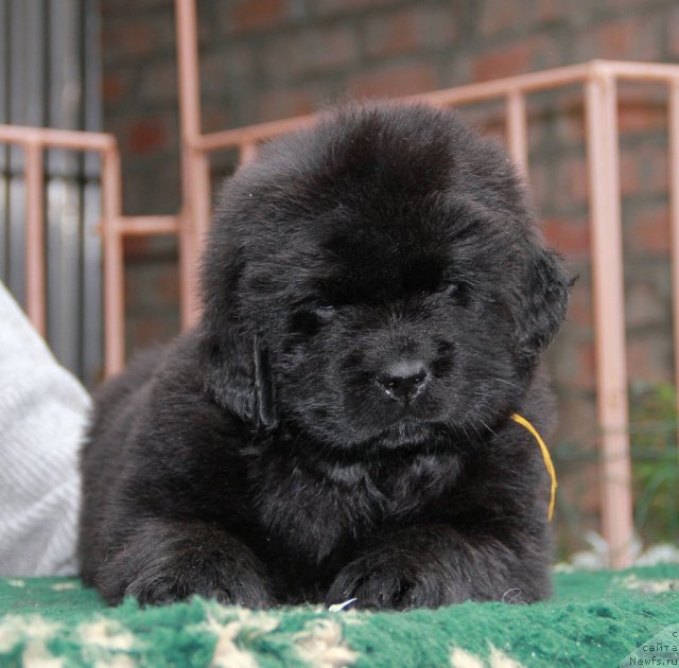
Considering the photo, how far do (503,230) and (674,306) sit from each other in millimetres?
3041

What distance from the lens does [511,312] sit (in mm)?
2297

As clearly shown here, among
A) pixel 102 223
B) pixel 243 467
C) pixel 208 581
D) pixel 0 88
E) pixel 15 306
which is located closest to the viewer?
pixel 208 581

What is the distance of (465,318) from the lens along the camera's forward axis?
2.16 meters

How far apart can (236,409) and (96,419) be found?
1172 mm

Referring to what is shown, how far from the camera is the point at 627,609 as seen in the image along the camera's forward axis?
197 cm

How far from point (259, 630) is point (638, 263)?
4159 mm

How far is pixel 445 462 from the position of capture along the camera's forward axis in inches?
90.3

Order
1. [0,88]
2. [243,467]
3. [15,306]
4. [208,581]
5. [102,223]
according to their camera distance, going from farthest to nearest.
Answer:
[0,88]
[102,223]
[15,306]
[243,467]
[208,581]

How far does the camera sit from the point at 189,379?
246cm

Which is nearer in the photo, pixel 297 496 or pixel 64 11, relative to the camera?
pixel 297 496

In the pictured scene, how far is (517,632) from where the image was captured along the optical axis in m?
1.77

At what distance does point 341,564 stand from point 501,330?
23.8 inches

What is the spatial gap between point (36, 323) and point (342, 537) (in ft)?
10.6

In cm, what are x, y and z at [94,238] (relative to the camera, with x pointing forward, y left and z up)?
(686, 158, 62)

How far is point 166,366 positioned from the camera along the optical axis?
263 centimetres

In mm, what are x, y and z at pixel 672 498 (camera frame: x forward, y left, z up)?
(4609, -1445, -717)

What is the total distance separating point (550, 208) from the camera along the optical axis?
18.3 feet

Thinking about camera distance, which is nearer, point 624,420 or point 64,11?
point 624,420

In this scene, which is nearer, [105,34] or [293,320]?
[293,320]

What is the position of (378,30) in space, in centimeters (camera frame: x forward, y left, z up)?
(625, -23, 179)

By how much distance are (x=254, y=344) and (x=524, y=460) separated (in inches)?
26.3

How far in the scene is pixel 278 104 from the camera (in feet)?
22.0
